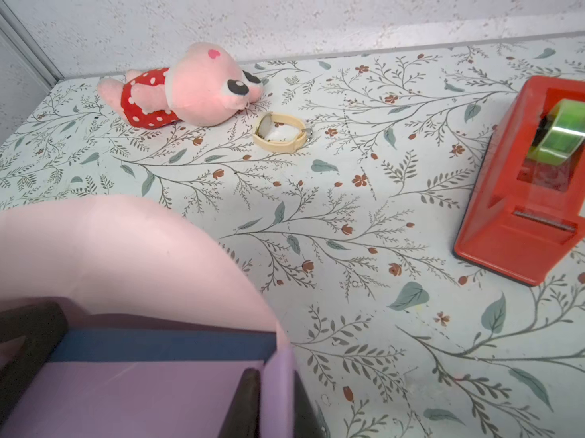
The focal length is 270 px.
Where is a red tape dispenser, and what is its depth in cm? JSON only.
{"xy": [522, 227], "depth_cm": 18.0}
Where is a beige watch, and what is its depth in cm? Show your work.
Position in the image: (264, 125)
Edge pixels: (255, 125), (306, 142)
Span in pixels = sqrt((306 - 255)**2 + (142 - 125)**2) = 54 px
Actual span ~ 6.6 cm
Distance = focal length * actual span / span in pixels = 270 * 6.6 / 54 = 33.0 cm
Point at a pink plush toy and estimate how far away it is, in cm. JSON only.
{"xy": [198, 92], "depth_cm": 32.2}
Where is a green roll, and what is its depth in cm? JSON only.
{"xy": [565, 128], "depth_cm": 19.1}
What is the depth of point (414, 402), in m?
0.192
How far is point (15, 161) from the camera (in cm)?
44.3
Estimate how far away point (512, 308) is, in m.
0.208
